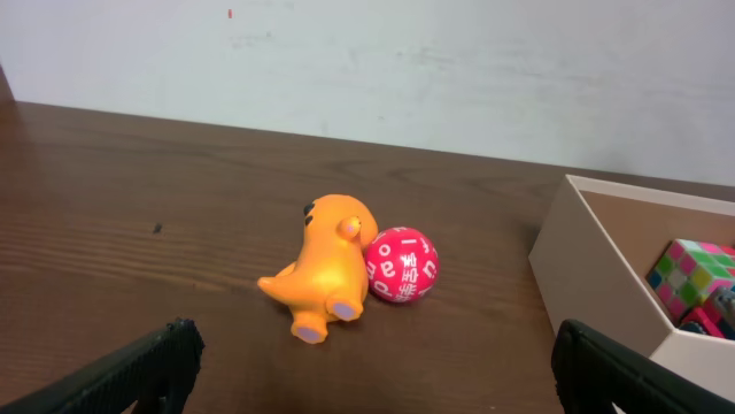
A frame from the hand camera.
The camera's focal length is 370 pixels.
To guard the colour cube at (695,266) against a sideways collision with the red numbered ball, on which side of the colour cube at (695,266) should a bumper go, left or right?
Left
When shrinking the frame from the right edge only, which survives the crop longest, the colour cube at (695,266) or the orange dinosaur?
The orange dinosaur
